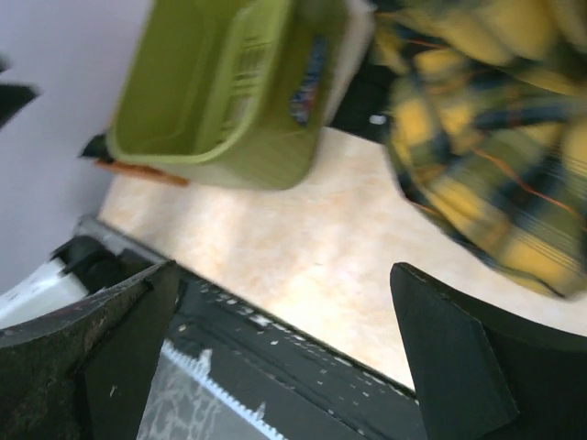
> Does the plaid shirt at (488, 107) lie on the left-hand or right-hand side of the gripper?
right
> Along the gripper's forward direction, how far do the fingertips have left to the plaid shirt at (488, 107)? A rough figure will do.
0.22 m
